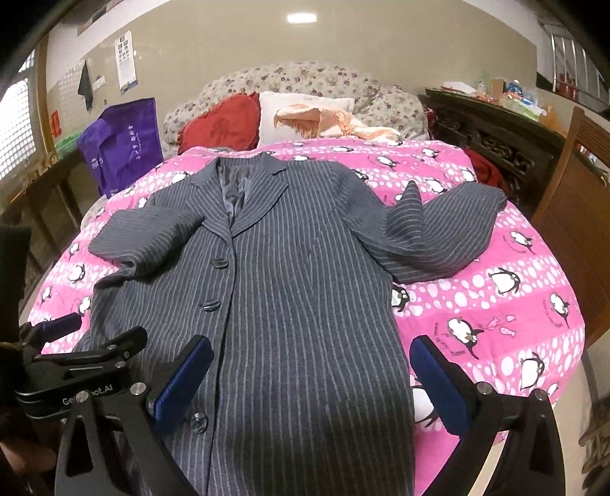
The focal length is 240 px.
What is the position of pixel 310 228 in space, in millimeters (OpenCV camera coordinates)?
(6, -63, 355)

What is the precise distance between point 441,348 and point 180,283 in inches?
13.08

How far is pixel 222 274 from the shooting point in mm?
291

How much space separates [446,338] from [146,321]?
36.6cm

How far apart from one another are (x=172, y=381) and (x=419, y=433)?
0.693 feet

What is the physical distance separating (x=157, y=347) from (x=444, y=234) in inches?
16.53

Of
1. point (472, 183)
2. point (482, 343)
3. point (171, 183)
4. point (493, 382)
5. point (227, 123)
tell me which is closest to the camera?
point (493, 382)

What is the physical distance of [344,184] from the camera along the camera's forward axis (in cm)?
38.2

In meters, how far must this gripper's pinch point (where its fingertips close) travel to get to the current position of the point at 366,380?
0.103

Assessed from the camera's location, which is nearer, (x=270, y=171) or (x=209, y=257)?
(x=209, y=257)

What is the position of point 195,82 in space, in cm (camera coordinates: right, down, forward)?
(-59.4, -99.6, 84.4)

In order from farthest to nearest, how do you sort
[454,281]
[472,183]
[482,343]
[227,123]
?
[227,123] → [472,183] → [454,281] → [482,343]

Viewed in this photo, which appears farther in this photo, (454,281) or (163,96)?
(163,96)

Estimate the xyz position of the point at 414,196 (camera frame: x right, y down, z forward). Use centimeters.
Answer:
(14.2, -9.8, 27.9)

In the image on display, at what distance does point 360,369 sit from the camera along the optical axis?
0.657 feet

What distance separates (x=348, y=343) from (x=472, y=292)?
197 mm

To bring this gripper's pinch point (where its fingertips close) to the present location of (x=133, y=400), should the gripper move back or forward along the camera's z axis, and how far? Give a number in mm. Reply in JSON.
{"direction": "back", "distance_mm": 74}

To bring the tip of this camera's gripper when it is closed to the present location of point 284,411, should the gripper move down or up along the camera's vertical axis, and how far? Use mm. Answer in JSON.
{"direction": "down", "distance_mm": 84}

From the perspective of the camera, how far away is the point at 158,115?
904 millimetres

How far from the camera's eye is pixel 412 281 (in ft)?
0.974

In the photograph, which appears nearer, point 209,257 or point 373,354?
point 373,354

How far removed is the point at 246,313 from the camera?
25.2cm

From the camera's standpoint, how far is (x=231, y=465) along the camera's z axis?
0.456 ft

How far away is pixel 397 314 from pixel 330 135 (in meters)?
0.721

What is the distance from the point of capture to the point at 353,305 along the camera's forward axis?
25.9cm

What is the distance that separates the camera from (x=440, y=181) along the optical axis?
0.448 m

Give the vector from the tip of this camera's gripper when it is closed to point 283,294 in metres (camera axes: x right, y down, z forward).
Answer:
(-0.028, -0.008, 0.142)
